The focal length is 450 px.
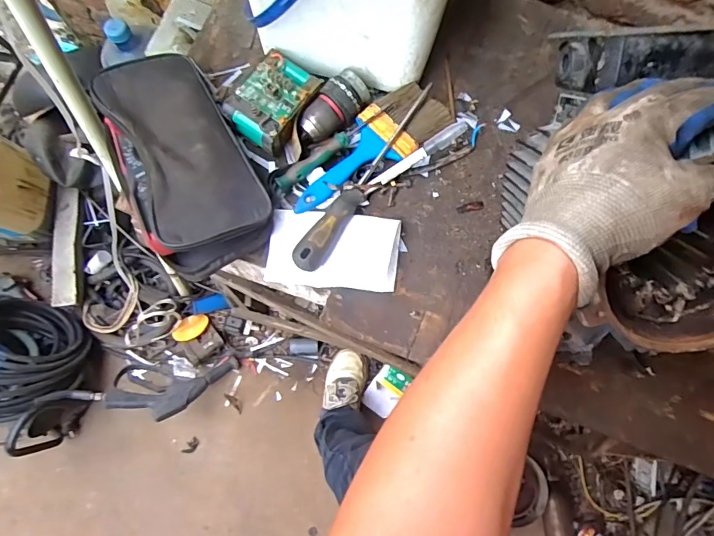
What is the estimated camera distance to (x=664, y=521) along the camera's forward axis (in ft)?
3.342

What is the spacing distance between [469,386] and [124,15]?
1.070m

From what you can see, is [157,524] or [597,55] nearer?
[597,55]

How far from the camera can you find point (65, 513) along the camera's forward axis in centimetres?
105.7

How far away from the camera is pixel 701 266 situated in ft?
1.079

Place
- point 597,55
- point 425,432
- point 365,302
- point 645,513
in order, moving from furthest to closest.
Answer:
point 645,513, point 365,302, point 597,55, point 425,432

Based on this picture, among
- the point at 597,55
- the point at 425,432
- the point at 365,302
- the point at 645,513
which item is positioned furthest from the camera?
the point at 645,513

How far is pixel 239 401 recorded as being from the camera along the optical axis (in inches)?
45.82

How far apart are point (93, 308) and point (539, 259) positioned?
1137mm

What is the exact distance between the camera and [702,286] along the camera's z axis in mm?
326

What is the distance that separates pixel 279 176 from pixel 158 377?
872 millimetres

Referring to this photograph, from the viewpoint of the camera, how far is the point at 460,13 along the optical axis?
51.8 centimetres

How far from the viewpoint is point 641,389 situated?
436mm

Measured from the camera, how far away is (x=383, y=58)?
45.6 centimetres

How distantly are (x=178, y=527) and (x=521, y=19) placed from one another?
47.49 inches

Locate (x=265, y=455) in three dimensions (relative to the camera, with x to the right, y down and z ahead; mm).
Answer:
(-230, 473, 1148)

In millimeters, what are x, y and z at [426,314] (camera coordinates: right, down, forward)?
(69, 47, 455)

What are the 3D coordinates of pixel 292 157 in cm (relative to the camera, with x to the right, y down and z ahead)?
(-6.9, -11.8, 48.7)

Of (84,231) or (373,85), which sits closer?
(373,85)

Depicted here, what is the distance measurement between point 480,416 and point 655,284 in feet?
0.654

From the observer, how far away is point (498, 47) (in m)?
0.517

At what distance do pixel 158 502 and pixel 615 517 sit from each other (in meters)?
1.071

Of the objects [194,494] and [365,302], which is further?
[194,494]
